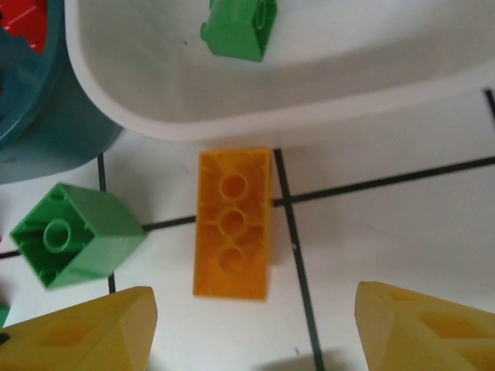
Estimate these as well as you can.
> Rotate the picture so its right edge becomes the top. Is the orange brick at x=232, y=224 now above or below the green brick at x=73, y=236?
Above.
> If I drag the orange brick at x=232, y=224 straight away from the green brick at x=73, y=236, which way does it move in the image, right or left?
Right.
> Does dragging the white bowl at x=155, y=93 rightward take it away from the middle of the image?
No.
